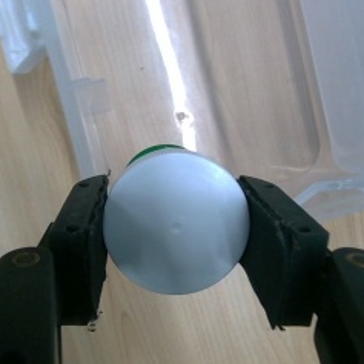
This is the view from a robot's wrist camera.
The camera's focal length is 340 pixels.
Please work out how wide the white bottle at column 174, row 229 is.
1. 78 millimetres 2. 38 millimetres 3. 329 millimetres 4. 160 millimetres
2
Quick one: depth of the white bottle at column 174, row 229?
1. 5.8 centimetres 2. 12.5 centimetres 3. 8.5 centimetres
3
